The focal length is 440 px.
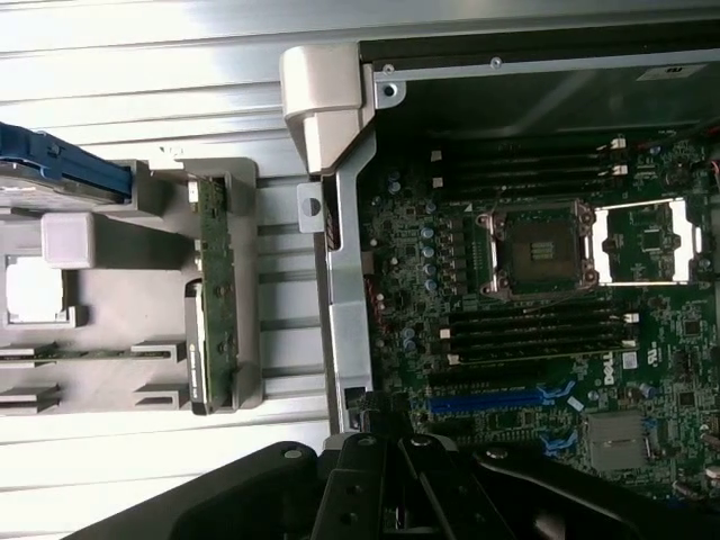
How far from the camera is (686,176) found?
35.0 centimetres

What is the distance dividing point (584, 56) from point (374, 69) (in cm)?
9.8

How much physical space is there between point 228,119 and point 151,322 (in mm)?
180

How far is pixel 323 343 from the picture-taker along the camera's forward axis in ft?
1.17

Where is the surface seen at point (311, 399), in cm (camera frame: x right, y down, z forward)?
(-4.0, 10.5, 37.3)

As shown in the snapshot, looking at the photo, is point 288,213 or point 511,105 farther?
point 288,213

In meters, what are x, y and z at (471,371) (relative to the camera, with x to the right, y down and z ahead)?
(0.090, 0.077, 0.353)

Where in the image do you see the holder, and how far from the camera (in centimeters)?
[135, 253], 27.8 centimeters

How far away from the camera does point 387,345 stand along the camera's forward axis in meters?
0.35

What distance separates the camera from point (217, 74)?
14.49 inches

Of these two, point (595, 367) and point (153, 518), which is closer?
point (153, 518)

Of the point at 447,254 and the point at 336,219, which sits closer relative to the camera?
the point at 336,219

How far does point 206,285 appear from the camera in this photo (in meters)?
0.29

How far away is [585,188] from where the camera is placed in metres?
0.35

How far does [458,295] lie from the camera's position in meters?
0.35

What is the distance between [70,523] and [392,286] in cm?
34.2

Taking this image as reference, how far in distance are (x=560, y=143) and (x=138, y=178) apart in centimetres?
32.6

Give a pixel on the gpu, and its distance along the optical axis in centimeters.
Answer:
(214, 295), 30.5 centimeters

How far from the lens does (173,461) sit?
0.37 metres
